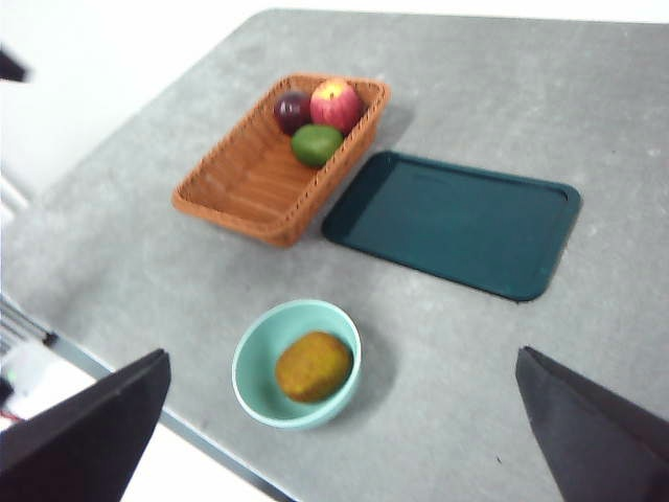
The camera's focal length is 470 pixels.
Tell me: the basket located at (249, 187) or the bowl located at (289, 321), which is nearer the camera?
The bowl
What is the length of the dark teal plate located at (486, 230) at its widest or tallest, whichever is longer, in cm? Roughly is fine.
26 cm
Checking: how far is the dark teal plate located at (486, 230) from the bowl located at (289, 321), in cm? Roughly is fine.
24 cm
